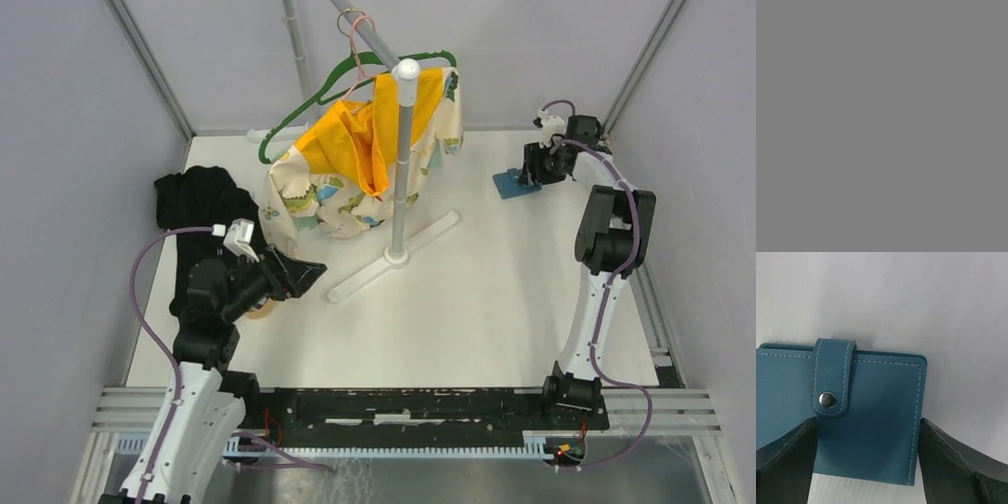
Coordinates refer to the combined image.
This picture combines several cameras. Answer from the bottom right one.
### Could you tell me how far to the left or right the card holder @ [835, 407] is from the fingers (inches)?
0.7 left

